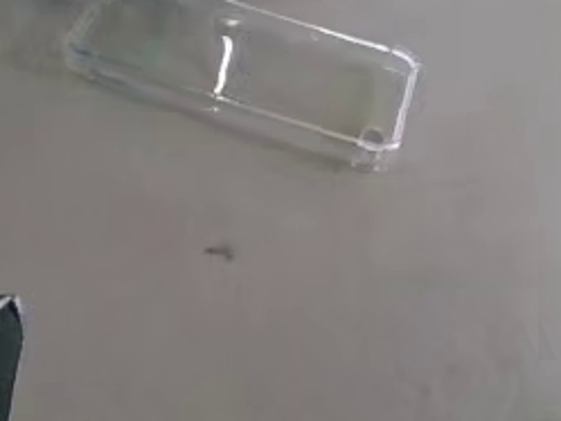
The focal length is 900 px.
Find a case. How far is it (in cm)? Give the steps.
Pixel: (239, 66)
Edge pixels: (80, 16), (407, 117)
Size in pixels = sqrt((407 - 80)^2 + (117 - 16)^2) = 342 px
Physical size ≈ 12.6 cm
Distance = focal length * physical size / size in pixels = 900 * 12.6 / 342 = 33.2 cm
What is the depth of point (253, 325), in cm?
25.5
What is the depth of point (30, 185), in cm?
27.5
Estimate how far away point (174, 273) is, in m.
0.263
